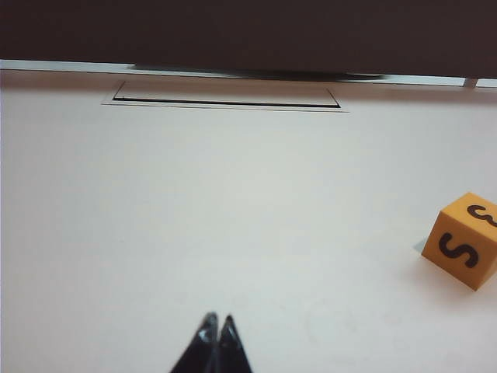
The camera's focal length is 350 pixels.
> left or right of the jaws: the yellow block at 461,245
right
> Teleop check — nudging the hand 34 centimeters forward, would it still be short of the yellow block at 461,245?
no
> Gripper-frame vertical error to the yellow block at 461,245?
10.0 centimeters down
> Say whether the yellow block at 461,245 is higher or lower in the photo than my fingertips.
higher
